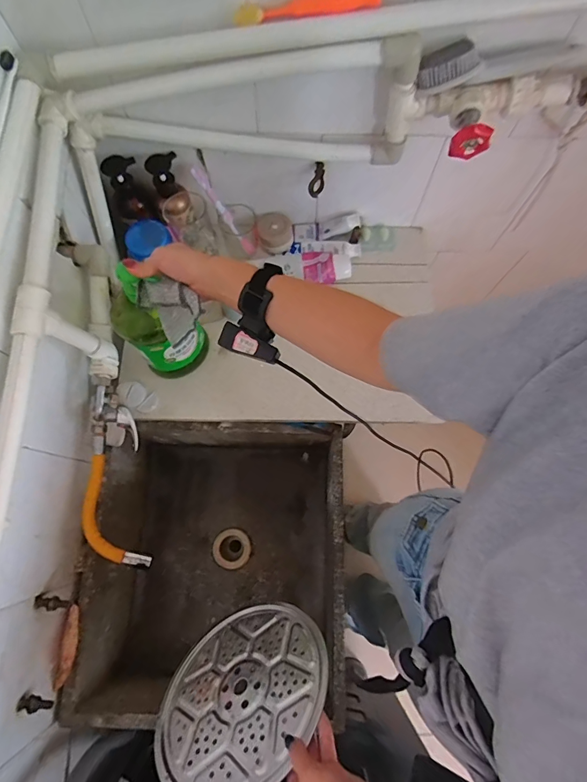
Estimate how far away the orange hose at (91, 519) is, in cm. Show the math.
Edges: (94, 454), (146, 567)
True size across the line of sight ~ 19.9 cm
Size in the image = sqrt((146 - 94)**2 + (567 - 454)**2) = 124 px
Focal length ~ 410 px
Distance = focal length * true size / size in the image = 410 * 19.9 / 124 = 65.8 cm
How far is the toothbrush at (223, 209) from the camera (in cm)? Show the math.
Edges: (194, 166), (252, 255)
True size across the line of sight ~ 19.6 cm
Size in the image = sqrt((252 - 194)**2 + (255 - 166)**2) = 106 px
Distance = focal length * true size / size in the image = 410 * 19.6 / 106 = 75.8 cm
